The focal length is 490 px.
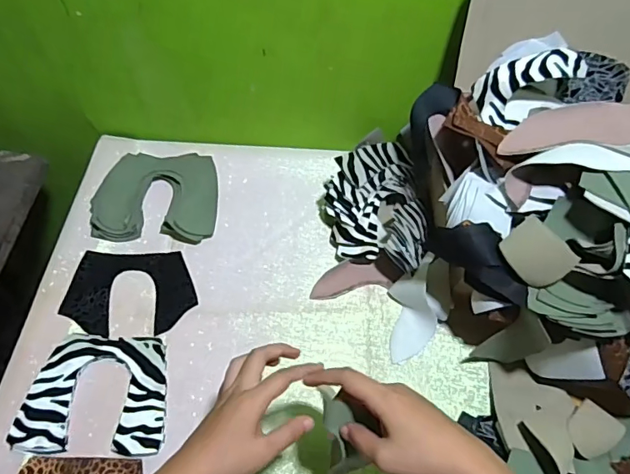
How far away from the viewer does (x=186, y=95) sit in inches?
27.45

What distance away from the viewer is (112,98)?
71.6 cm

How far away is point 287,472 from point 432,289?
0.26 metres

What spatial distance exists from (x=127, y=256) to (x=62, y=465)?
254 mm

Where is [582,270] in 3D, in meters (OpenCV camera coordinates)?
(0.244, 0.031, 0.444)

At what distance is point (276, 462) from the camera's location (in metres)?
0.53

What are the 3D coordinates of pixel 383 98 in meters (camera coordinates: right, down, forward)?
(0.093, -0.187, 0.663)

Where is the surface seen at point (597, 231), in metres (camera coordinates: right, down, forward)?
(0.270, -0.005, 0.467)

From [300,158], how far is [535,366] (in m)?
0.43

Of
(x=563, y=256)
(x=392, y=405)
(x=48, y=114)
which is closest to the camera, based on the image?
(x=392, y=405)

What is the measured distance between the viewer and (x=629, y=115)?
1.618ft

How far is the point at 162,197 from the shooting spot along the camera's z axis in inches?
27.29

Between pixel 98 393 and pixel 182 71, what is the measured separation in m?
0.42

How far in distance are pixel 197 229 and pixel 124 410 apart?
0.24 meters

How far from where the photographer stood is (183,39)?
2.022 ft

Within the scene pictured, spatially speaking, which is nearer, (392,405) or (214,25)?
(392,405)

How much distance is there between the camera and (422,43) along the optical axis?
0.59 metres

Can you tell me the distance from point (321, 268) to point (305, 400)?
0.18m

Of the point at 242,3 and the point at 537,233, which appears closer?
the point at 537,233

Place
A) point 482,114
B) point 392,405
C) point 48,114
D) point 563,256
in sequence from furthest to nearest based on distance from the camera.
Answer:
point 48,114 > point 482,114 > point 563,256 > point 392,405

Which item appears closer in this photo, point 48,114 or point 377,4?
point 377,4

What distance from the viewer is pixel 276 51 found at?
0.62 m

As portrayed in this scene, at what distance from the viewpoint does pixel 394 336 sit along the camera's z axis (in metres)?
0.60
